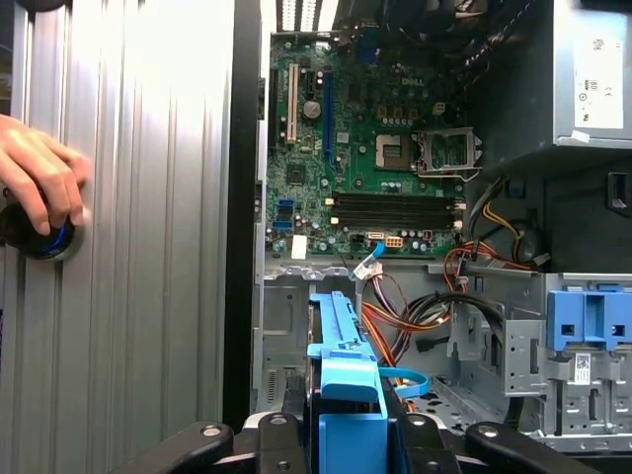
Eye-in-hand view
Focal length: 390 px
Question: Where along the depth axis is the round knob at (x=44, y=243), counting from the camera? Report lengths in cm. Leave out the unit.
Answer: 39.7

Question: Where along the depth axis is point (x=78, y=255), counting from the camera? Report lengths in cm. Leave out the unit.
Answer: 43.5

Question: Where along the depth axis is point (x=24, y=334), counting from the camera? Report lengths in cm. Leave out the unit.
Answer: 42.7

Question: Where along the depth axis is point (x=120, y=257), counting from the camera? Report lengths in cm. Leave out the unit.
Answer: 44.0

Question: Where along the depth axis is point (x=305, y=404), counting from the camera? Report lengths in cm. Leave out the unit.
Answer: 12.6

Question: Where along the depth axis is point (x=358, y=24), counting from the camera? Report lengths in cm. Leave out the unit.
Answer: 41.5

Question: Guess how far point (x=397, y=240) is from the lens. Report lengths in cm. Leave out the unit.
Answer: 43.7

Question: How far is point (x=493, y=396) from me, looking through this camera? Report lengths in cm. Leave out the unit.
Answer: 38.3

